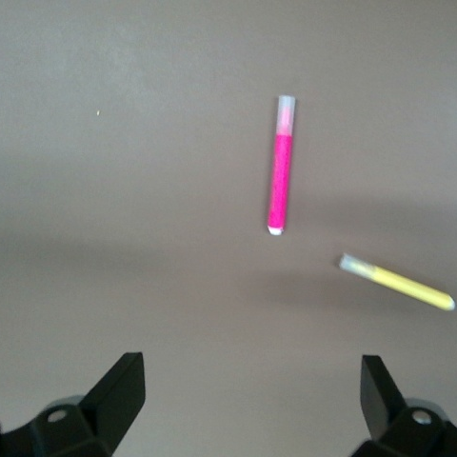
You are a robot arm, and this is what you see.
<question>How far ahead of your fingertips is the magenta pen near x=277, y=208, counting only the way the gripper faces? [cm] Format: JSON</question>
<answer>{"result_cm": 21.5}</answer>
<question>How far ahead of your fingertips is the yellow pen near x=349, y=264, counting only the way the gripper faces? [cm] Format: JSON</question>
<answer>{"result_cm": 22.8}</answer>
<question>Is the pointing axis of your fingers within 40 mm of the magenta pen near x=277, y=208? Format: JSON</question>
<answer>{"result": false}</answer>
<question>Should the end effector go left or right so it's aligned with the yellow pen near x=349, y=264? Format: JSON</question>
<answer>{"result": "right"}</answer>
